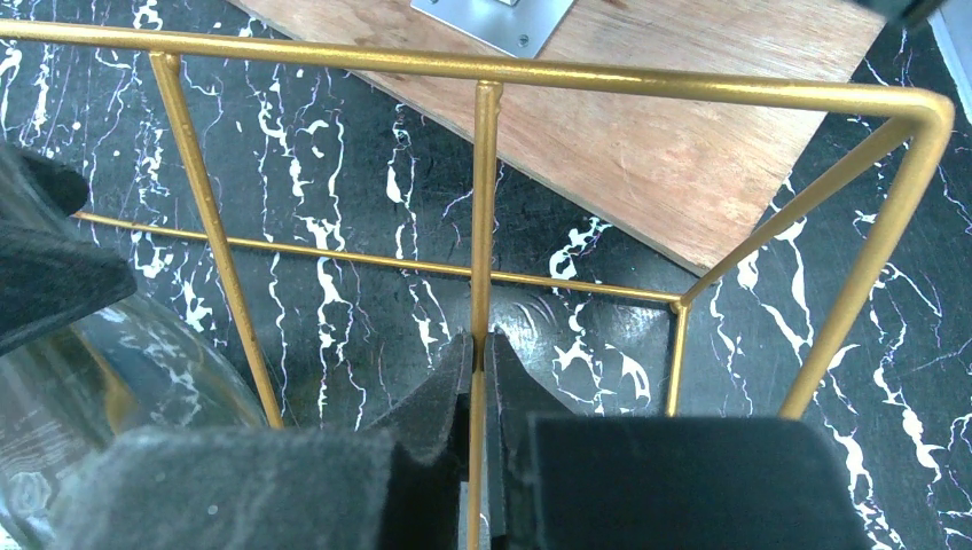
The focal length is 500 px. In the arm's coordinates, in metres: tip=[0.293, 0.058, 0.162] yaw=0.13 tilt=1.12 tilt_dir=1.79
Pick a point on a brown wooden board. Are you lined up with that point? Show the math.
Brown wooden board: pixel (673, 165)
Where the gripper would land if it went straight down: (519, 369)
Offset right in the picture: about 0.096 m
Offset up in the picture: about 0.116 m
Picture right, in the arm's axes = (cos(yaw), sin(yaw)) = (cos(0.13), sin(0.13)) = (0.992, 0.130)
Picture up, in the arm's axes = (-sin(yaw), cos(yaw)) = (-0.130, 0.992)
Move = offset right * picture right + offset up * picture up = 0.096 * (0.992, 0.130) + 0.116 * (-0.130, 0.992) = (0.080, 0.128) m
New position = tip + move = (0.293, 0.058) + (0.080, 0.128) = (0.373, 0.186) m
Distance to move = sqrt(0.080^2 + 0.128^2) = 0.151 m
Lined up (within 0.02 m)? 0.151 >= 0.02, so no
